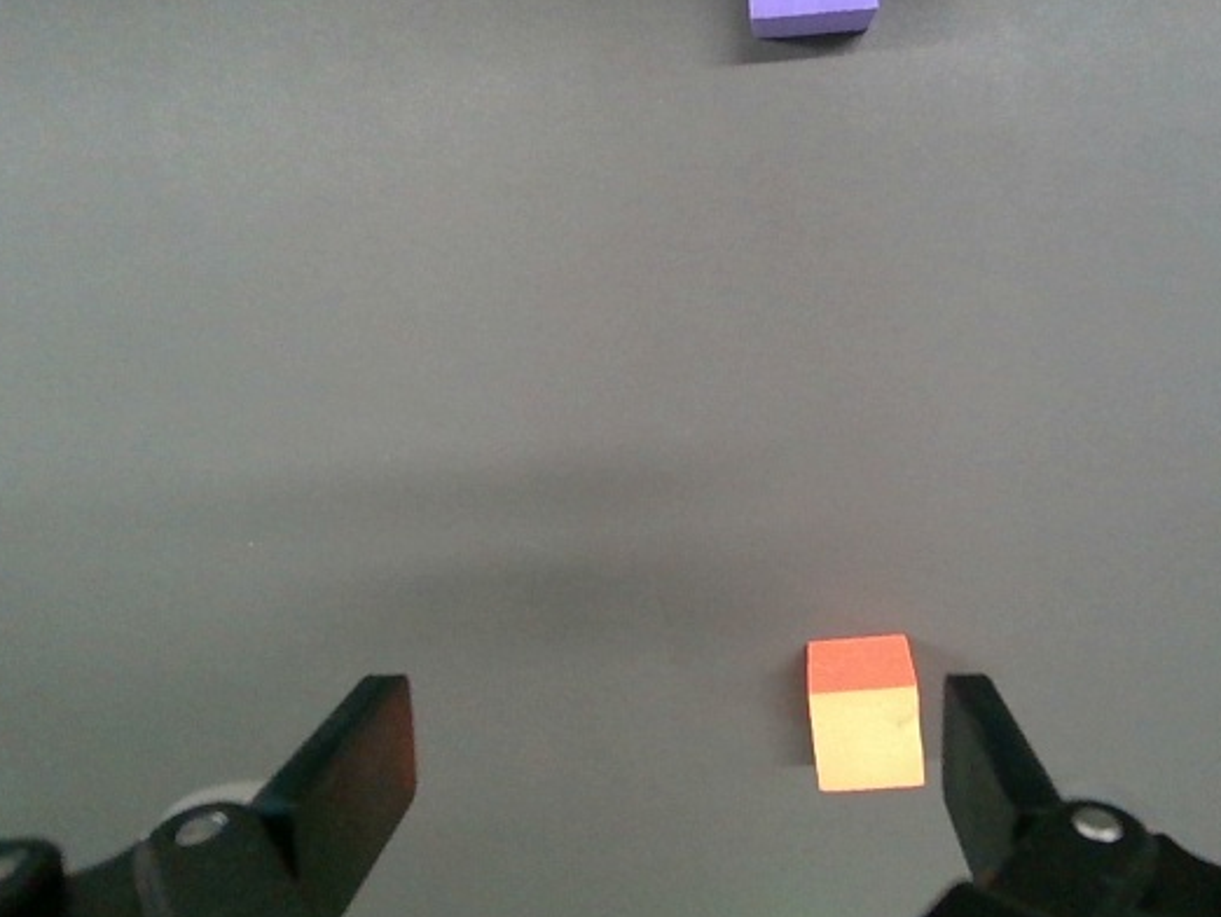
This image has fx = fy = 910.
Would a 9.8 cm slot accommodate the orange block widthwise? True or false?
True

